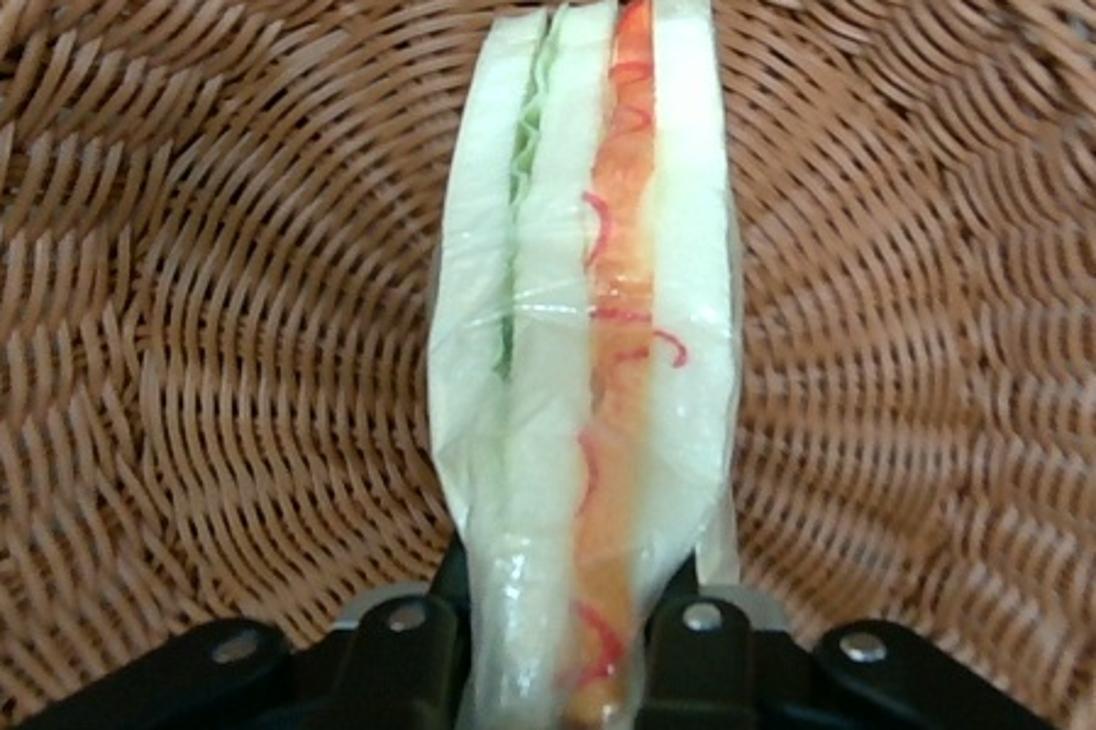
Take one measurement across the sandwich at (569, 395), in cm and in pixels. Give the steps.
Real span ≈ 4.5 cm
Edges: (431, 398), (736, 392)
Apparent span = √((736 − 431)² + (398 − 392)²) = 305 px
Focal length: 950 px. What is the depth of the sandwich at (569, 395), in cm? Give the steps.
Distance from the camera = focal length × real span ÷ apparent span = 950 × 4.5 ÷ 305 = 14.0 cm
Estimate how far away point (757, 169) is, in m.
0.233
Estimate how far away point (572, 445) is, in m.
0.135
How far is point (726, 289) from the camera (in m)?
0.146
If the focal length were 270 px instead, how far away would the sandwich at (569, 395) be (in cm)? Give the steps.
Distance from the camera = focal length × real span ÷ apparent span = 270 × 4.5 ÷ 305 = 4.0 cm
